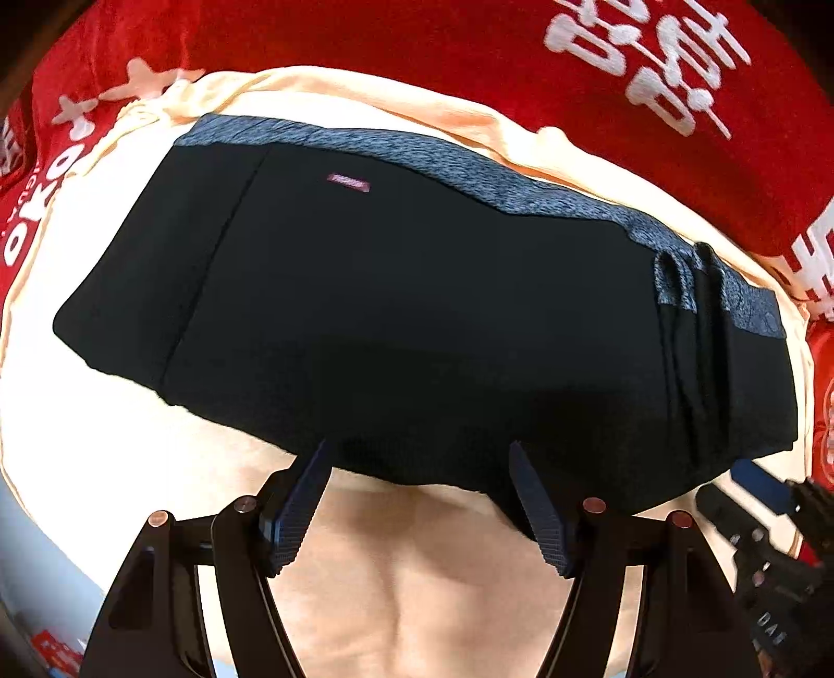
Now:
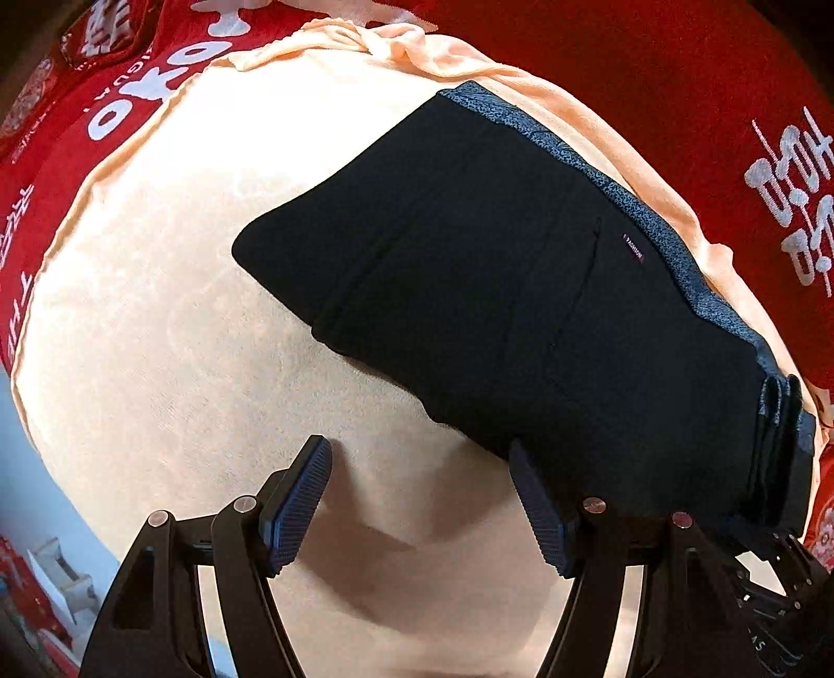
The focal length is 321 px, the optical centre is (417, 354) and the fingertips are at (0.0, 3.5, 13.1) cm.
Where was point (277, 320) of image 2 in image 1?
[129, 388]
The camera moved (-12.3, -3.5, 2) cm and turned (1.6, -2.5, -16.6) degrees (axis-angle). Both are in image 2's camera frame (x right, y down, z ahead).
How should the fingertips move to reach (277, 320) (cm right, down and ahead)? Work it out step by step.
Match in image 1: (129, 388)
Lens distortion: too large to triangulate
Depth ≈ 13.9 cm
Right of the camera ≈ -6.6 cm
Down from the camera ≈ -1.6 cm
From the fingertips = (right, down, depth) - fingertips = (-6.6, -1.6, 13.9) - (0.0, 3.5, 13.1) = (-6.6, -5.1, 0.8) cm
Between the fingers? no
